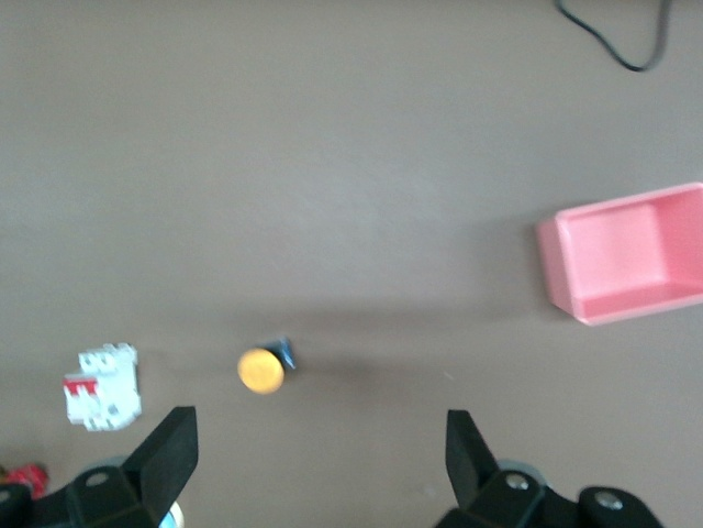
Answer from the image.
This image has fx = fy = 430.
### how far away is the spot at [28, 343] from the camera in this shot
1. 32 centimeters 2. 48 centimeters 3. 21 centimeters
2. 48 centimeters

### For this image, determine the depth of the spot at [56, 248].
1. 48 centimeters 2. 89 centimeters
1. 48 centimeters

### Say the depth of the spot at [415, 255].
1. 29 centimeters 2. 47 centimeters 3. 18 centimeters 4. 77 centimeters
2. 47 centimeters

### What depth does the camera see the spot at [606, 304] at?
1. 44 centimeters 2. 87 centimeters
1. 44 centimeters

